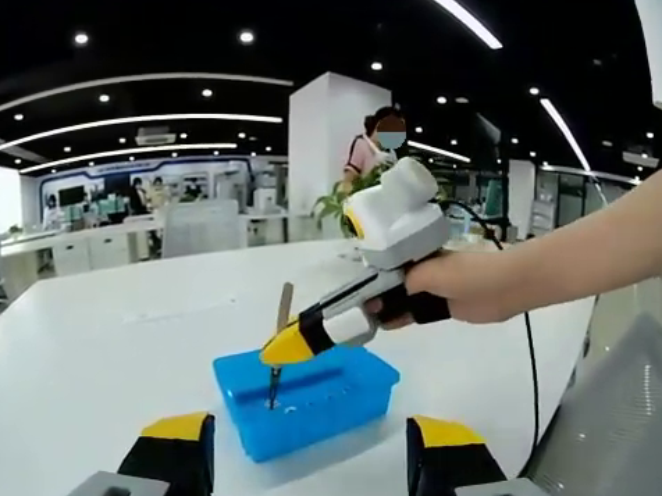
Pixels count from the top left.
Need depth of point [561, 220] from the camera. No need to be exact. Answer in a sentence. That's 4098 mm.
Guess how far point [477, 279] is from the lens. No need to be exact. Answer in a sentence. It's 196 mm away.
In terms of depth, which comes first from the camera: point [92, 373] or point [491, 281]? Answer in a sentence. Point [491, 281] is closest.
